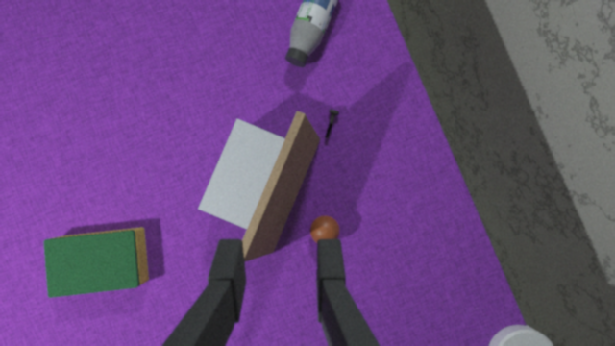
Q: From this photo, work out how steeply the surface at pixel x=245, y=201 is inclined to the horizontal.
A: 0 deg
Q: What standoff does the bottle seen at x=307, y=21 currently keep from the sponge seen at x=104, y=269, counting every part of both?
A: 30 cm
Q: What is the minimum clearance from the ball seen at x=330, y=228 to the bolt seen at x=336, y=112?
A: 11 cm
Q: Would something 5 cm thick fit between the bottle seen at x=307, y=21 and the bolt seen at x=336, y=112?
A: yep
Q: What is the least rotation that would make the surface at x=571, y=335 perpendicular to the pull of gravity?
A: 90 deg
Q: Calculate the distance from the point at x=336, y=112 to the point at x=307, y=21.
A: 12 cm
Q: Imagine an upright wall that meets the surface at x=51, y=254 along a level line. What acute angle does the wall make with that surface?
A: 90 deg
